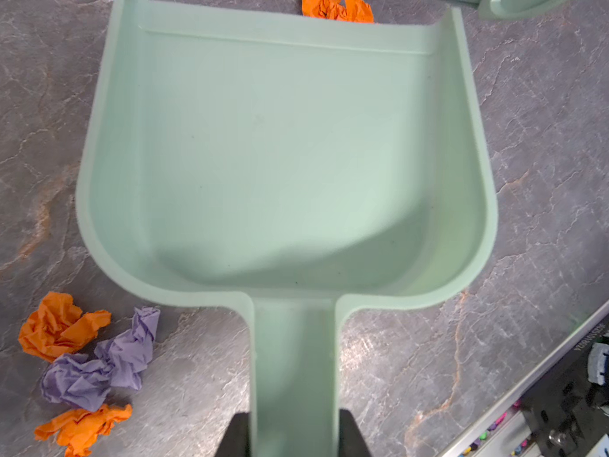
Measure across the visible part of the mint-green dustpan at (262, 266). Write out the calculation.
Real size: about 11.7 cm
Endpoints: (96, 262), (479, 272)
Size in pixels = sqrt((479 - 96)^2 + (272 - 262)^2) = 383 px
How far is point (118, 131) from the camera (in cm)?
11.2
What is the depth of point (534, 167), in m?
0.28
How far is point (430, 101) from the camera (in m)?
0.13
